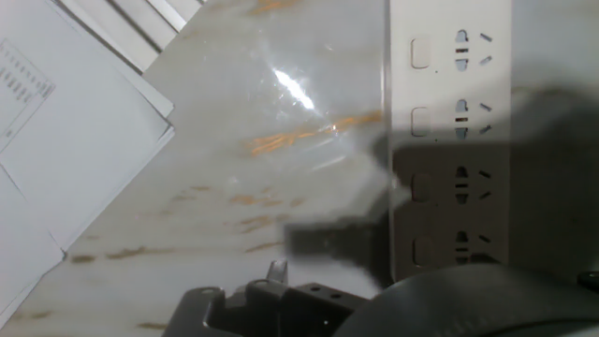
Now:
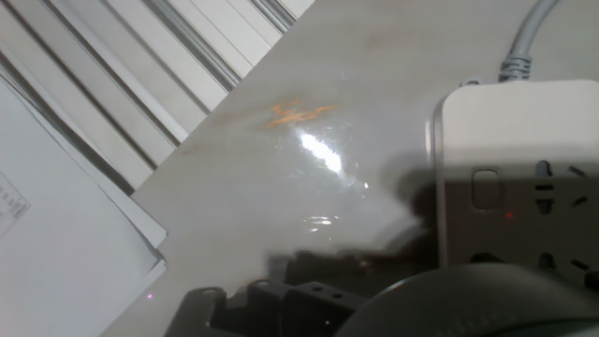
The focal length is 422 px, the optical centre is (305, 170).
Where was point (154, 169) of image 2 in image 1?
[159, 53]
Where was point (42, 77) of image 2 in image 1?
out of view
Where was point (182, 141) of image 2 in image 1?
[182, 28]
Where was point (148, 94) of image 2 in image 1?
out of view
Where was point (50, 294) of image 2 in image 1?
[78, 159]
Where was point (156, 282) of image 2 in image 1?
[167, 145]
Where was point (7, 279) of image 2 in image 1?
[40, 149]
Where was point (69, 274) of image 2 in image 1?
[94, 142]
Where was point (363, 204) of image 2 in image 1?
[331, 76]
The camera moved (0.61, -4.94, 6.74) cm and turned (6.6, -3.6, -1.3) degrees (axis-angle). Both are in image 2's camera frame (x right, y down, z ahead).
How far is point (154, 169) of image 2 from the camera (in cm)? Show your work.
Same point in image 1: (159, 53)
Lens distortion: small
With the camera's turn undone = (159, 53) rotated by (-6.6, 3.6, 1.3) degrees = (193, 103)
Disparity in y = 103 - 169 = -66 px
Pixels from centre = 103 - 170 = -67 px
Depth = (focal length × move down - pixels from centre × move ahead) / disparity = (422 × (-4.94) - (-67) × 6.74) / (-66) = (-2084.68 - (-451.58)) / (-66) = -1633.1 / (-66) = 24.7 cm
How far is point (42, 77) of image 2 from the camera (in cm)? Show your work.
Same point in image 1: out of view, so can't triangulate
Estimated depth ≈ 25.9 cm
